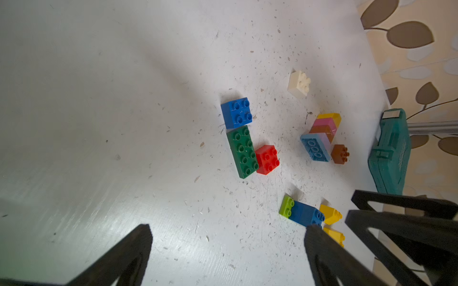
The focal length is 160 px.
Q: So how far away from us is the green brick seen at [239, 138] in this picture, in inches? Number only.
A: 8.3
Q: Is the green brick seen at [239, 138] leftwards compared to the claw?
A: no
